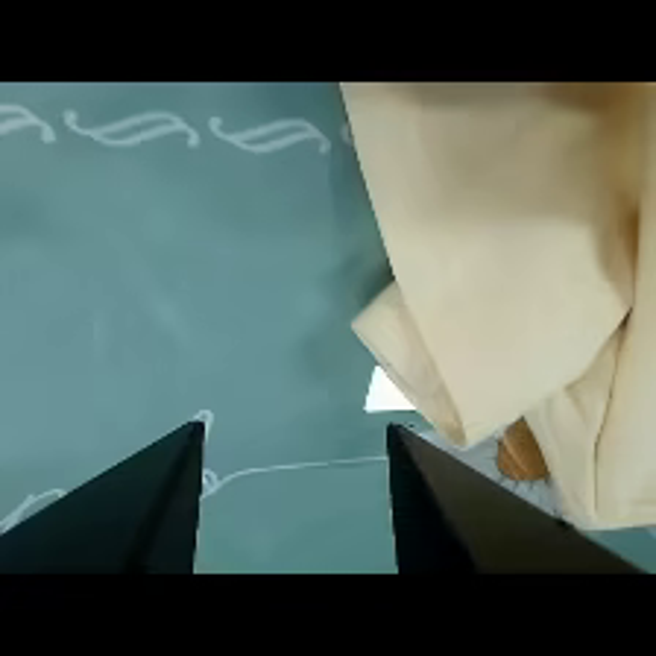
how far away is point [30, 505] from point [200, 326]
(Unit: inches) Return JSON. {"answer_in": 3.3}
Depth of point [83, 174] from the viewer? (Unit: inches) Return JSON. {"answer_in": 7.3}
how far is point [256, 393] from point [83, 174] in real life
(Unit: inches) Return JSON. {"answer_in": 3.5}
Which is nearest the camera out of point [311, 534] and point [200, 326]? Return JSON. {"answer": "point [200, 326]"}
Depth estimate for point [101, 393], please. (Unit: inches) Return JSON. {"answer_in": 8.5}
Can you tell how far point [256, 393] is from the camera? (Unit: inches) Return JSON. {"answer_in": 9.1}
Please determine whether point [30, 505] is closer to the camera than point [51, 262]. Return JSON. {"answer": false}
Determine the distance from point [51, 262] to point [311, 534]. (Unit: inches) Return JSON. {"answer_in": 5.5}
